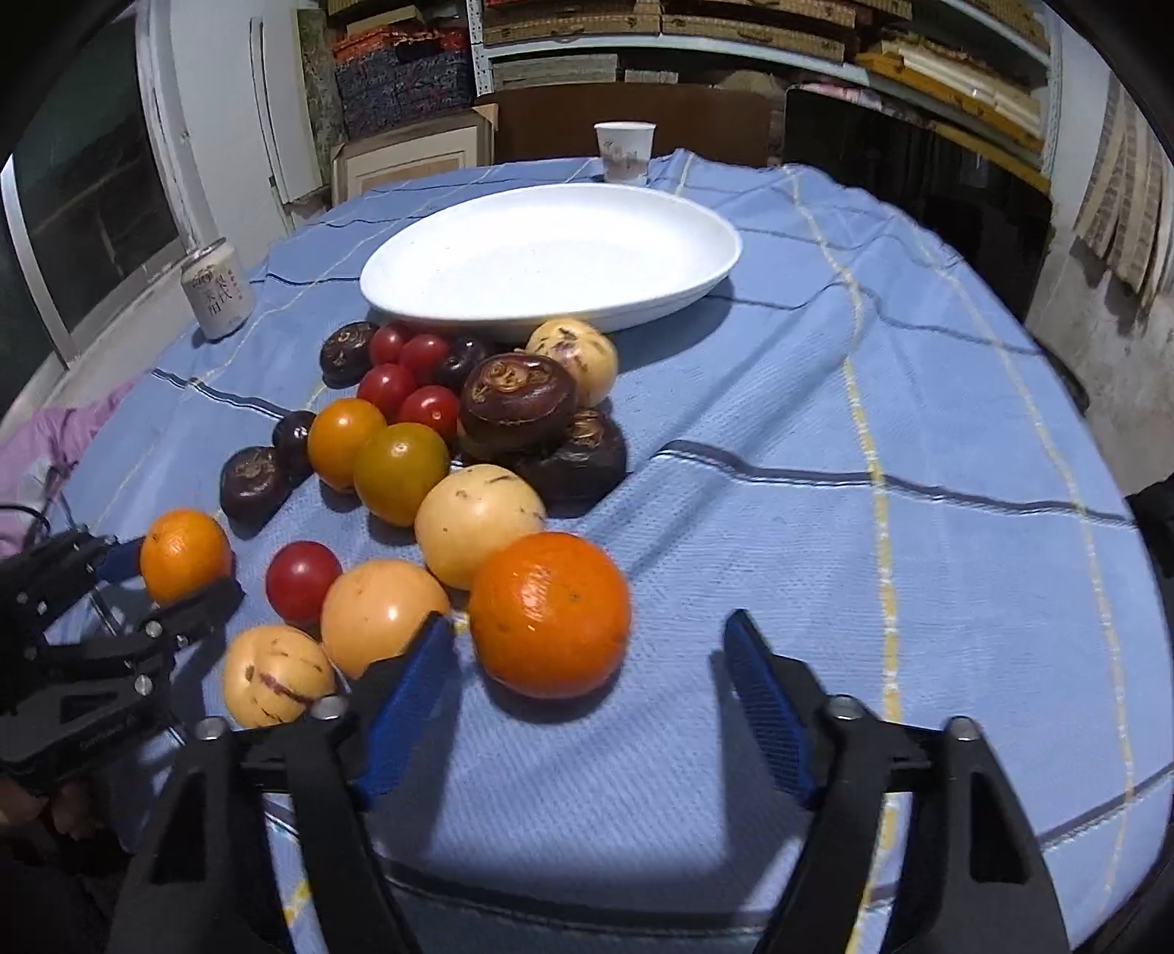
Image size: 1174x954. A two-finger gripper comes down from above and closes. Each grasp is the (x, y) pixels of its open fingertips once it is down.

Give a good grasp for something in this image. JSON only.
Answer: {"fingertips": [[449, 661], [661, 601]]}

